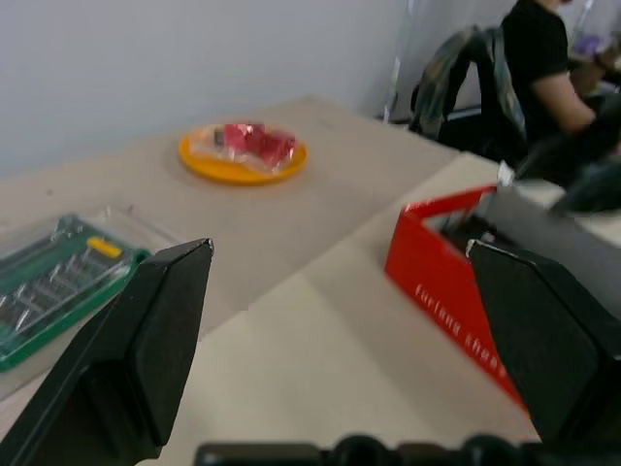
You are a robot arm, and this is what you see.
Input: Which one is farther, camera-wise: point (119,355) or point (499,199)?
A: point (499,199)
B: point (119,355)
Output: A
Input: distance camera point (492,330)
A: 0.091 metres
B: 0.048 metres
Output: A
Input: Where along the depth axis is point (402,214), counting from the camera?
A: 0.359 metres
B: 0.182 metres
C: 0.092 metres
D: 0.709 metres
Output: A
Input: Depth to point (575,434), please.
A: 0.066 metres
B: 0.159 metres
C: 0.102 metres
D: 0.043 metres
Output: A
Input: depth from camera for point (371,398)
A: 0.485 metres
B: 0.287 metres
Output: B
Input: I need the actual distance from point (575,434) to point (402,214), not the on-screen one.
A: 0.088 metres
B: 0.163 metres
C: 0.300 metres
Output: C
